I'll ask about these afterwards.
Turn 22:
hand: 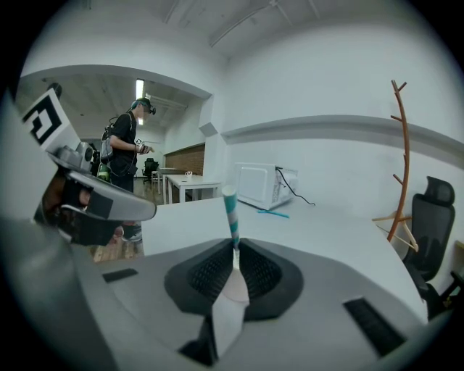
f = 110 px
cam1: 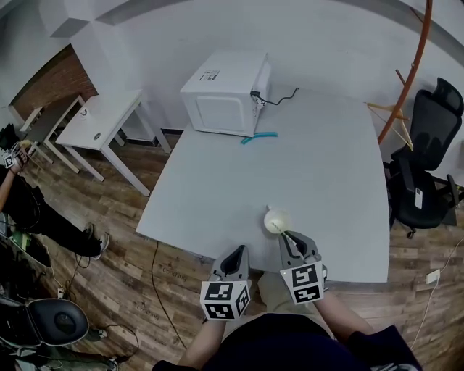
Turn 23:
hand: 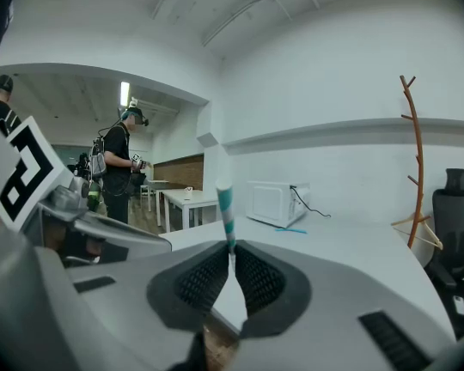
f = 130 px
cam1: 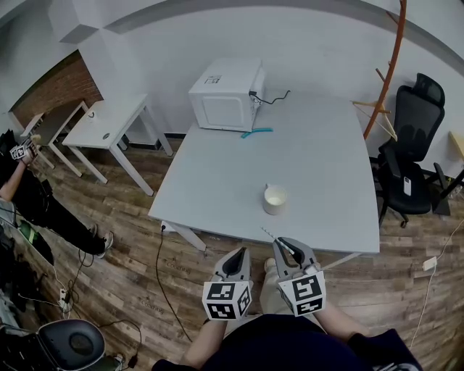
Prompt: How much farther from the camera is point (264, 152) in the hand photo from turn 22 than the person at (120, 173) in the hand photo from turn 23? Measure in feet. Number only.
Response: 1.1

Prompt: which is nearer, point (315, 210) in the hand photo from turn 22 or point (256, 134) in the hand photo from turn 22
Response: point (315, 210) in the hand photo from turn 22

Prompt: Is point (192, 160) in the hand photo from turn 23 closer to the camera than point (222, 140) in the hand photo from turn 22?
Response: No.

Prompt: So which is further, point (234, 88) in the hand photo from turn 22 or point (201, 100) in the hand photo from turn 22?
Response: point (201, 100) in the hand photo from turn 22

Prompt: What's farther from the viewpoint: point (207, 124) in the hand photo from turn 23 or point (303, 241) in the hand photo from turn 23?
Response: point (207, 124) in the hand photo from turn 23

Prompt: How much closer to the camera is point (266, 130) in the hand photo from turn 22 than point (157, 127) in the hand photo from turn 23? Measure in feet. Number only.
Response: 12.1

